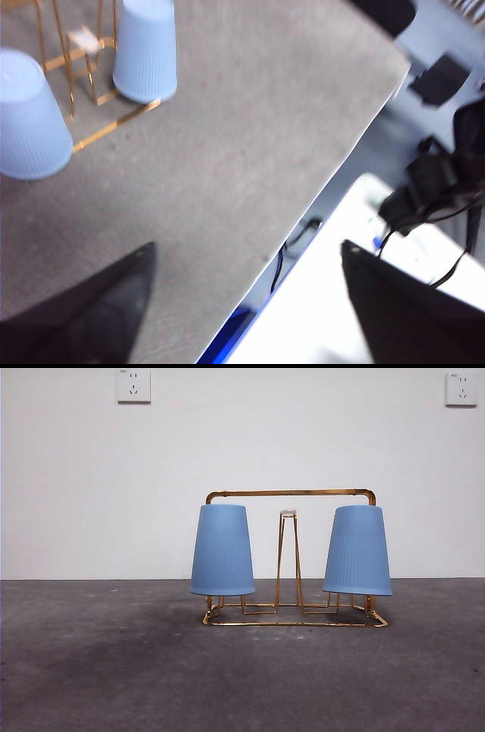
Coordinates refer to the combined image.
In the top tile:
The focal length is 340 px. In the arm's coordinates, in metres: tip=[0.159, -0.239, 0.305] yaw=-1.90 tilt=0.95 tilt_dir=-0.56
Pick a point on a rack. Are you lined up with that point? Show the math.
Rack: pixel (114, 125)
Going straight down, the gripper lands at: (165, 347)
Error right in the picture: about -0.102 m
Error up in the picture: about 0.272 m
Picture right, in the arm's axes = (cos(yaw), sin(yaw)) = (cos(-1.90), sin(-1.90)) = (-0.323, -0.946)
Picture up, in the arm's axes = (-sin(yaw), cos(yaw)) = (0.946, -0.323)
Move = error right * picture right + error up * picture up = -0.102 * (-0.323, -0.946) + 0.272 * (0.946, -0.323) = (0.290, 0.009) m
New position = tip + move = (0.159, -0.239) + (0.290, 0.009) = (0.449, -0.230) m
Length of the move = sqrt(0.290^2 + 0.009^2) = 0.290 m
Lined up (within 0.02 m)? 0.290 >= 0.02, so no
